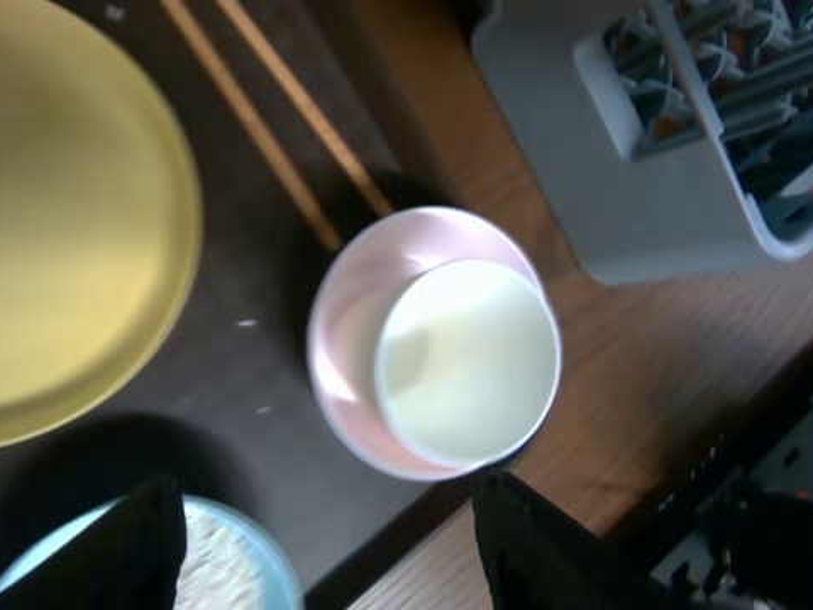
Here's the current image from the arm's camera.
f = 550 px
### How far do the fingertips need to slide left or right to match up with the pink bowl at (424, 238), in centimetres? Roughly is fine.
5 cm right

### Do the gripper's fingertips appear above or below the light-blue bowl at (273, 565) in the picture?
Above

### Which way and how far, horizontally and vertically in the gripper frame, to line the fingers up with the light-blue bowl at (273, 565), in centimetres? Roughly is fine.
2 cm left; 13 cm down

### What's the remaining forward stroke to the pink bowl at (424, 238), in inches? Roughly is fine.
7 in

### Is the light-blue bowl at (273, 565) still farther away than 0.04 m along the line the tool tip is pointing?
Yes

